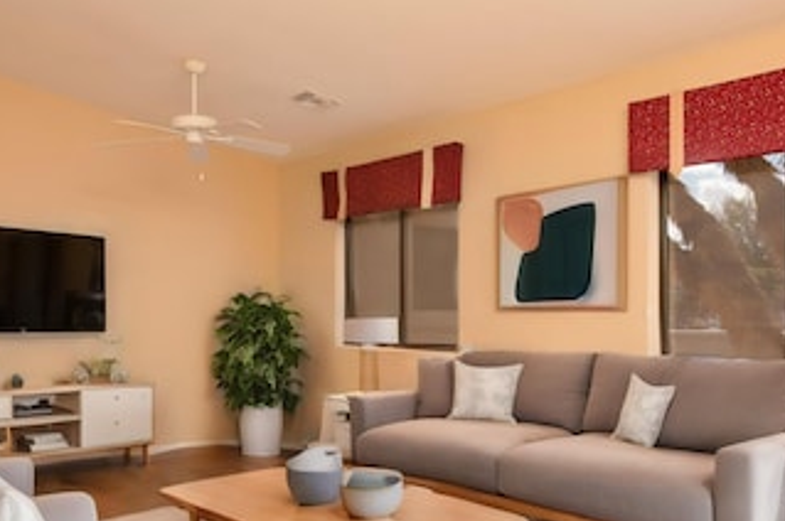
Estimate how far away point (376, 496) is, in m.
2.65
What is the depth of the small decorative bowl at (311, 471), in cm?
283.6
